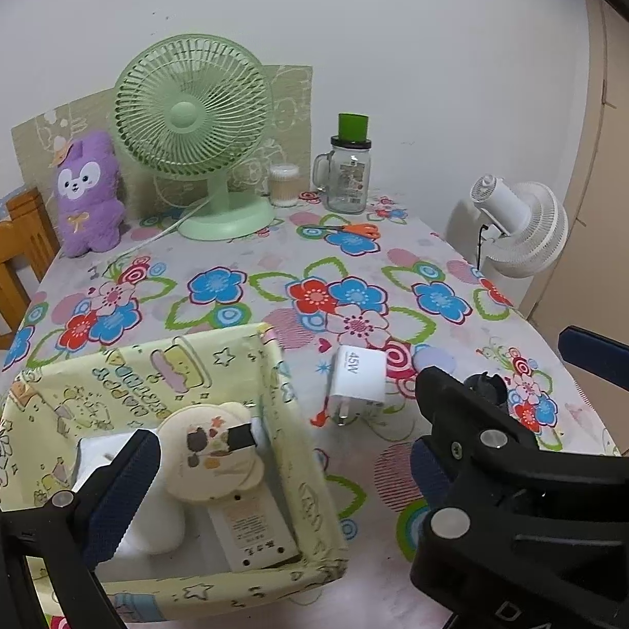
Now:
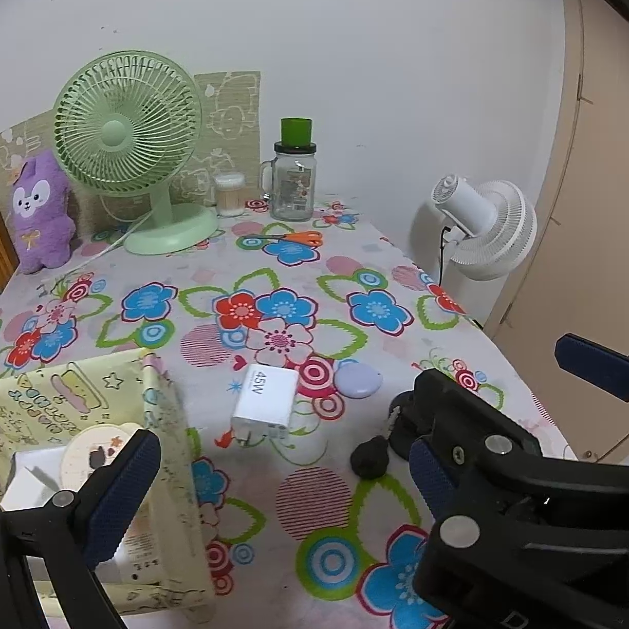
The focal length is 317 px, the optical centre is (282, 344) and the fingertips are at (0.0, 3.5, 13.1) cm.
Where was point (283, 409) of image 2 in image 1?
[379, 387]
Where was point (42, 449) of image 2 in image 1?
[117, 434]
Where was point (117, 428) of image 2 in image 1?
[216, 408]
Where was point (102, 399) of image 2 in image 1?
[206, 376]
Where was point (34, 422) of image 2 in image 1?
[116, 404]
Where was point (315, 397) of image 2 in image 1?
[398, 378]
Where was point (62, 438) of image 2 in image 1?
[145, 421]
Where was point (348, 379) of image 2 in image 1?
[425, 362]
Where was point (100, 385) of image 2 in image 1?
[209, 362]
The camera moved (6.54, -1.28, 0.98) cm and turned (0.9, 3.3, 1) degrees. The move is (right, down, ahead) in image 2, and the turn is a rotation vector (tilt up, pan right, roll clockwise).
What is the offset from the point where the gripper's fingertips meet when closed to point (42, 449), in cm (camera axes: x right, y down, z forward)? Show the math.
In image 1: (117, 434)
Lens distortion: too large to triangulate
Estimated depth ≈ 21.1 cm
Right of the camera ≈ -21.4 cm
Down from the camera ≈ 9.4 cm
Offset = (right, down, depth) - fingertips = (-21.4, 9.4, 21.1) - (0.0, 3.5, 13.1) = (-21.4, 5.9, 8.0) cm
Between the fingers? no
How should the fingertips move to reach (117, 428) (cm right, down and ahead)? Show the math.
In image 1: (216, 408)
Lens distortion: too large to triangulate
Estimated depth ≈ 21.0 cm
Right of the camera ≈ -12.5 cm
Down from the camera ≈ 6.4 cm
Offset = (right, down, depth) - fingertips = (-12.5, 6.4, 21.0) - (0.0, 3.5, 13.1) = (-12.5, 2.9, 7.9) cm
Between the fingers? no
